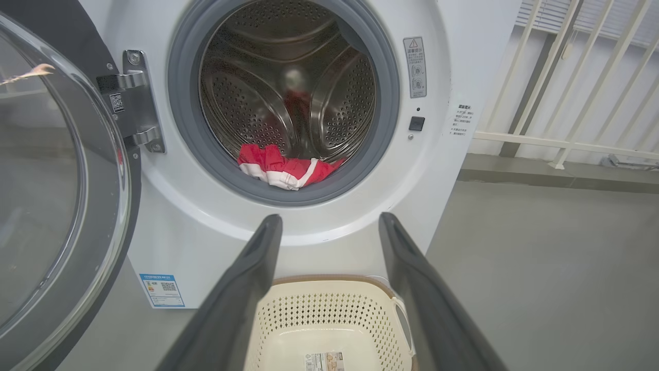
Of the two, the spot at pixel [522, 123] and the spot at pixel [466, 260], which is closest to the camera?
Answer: the spot at pixel [466, 260]
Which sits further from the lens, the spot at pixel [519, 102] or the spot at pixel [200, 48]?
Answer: the spot at pixel [519, 102]
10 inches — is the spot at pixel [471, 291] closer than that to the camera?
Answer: no
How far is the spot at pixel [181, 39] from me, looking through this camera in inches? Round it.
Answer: 12 inches
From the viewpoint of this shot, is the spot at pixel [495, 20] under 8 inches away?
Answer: no
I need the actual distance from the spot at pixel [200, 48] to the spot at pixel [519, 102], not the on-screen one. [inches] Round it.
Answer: 62 inches
